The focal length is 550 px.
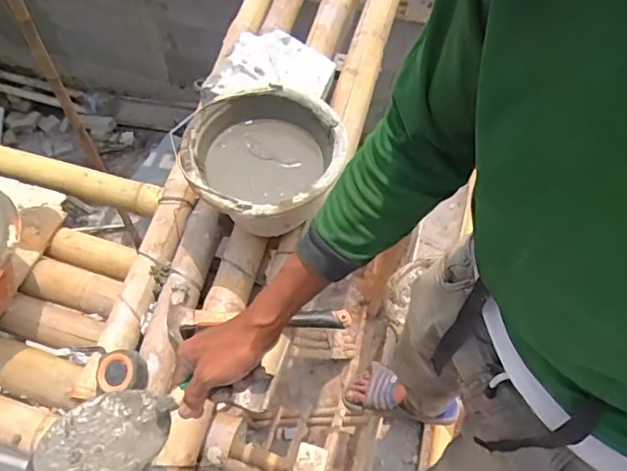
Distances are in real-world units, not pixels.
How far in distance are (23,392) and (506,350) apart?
2.440 feet

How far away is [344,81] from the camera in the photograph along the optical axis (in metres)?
1.12

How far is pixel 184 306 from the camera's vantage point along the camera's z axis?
0.86m

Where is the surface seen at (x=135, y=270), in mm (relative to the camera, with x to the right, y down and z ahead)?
(-301, 59, 920)

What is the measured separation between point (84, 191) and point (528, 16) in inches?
40.86

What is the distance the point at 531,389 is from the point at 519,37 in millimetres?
355

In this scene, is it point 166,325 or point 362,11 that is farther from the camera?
point 362,11

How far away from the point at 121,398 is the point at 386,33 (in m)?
0.94

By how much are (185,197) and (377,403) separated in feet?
2.50

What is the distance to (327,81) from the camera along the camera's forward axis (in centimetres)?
104.8

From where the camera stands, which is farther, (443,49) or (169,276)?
(169,276)

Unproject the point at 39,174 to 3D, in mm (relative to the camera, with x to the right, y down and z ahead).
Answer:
(-558, -125, 1094)

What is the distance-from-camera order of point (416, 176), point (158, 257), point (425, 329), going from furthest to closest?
point (158, 257), point (425, 329), point (416, 176)

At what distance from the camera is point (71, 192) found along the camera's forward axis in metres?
1.14

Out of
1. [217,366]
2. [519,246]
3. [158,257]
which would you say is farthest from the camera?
[158,257]

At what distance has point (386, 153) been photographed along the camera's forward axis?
1.645ft

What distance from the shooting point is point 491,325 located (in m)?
0.56

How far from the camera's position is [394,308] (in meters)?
1.39

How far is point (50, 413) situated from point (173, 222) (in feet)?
1.18

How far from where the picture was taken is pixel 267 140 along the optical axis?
0.91 metres

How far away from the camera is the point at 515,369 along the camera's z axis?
21.44 inches

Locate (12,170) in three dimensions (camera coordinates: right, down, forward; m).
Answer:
(-0.638, -0.137, 1.135)

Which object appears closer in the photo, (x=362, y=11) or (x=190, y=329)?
(x=190, y=329)
